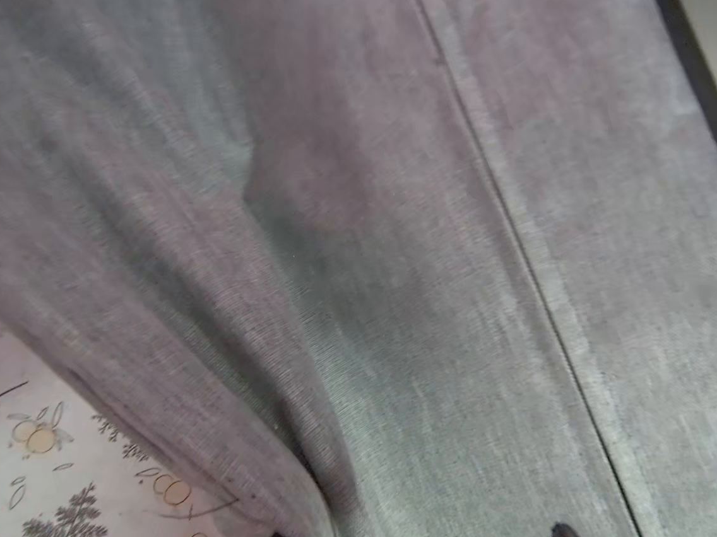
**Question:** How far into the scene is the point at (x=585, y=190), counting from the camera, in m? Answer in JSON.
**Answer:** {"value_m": 0.112}

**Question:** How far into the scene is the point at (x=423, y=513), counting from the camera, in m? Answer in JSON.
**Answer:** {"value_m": 0.153}

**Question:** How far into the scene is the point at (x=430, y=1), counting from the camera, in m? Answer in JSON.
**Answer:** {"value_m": 0.114}

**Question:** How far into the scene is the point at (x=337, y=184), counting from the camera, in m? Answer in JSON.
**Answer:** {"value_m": 0.132}

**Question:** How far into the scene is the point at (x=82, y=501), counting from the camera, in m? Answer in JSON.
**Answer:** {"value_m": 0.206}

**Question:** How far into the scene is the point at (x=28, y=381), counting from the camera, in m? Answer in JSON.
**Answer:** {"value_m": 0.214}

